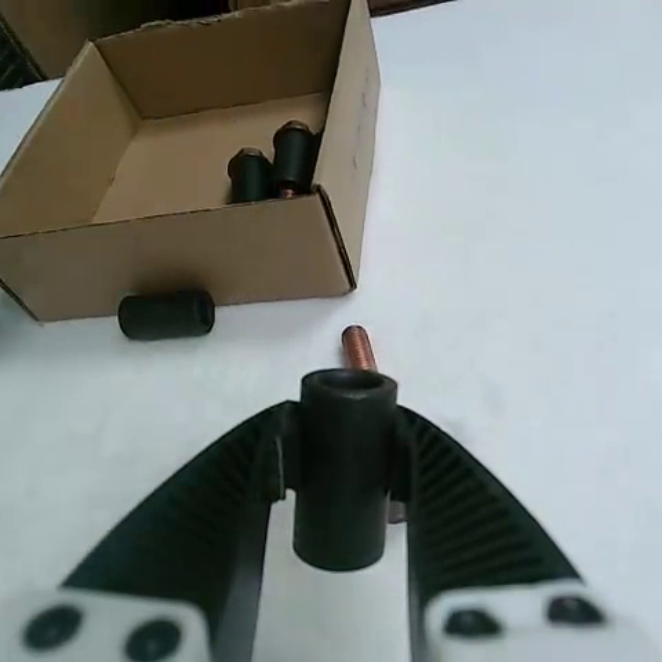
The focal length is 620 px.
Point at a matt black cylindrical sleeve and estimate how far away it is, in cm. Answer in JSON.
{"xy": [342, 470], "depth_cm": 12.4}
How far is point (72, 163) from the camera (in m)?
0.310
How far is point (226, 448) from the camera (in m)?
0.115
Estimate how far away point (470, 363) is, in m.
0.218
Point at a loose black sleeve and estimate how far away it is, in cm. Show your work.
Position in the image: (167, 315)
Opposite edges: (117, 319), (214, 311)
Size in the image = sqrt((214 - 117)^2 + (319 - 311)^2) = 97 px
True size: about 3.8 cm
Depth = focal length * true size / size in the image = 620 * 3.8 / 97 = 24.3 cm
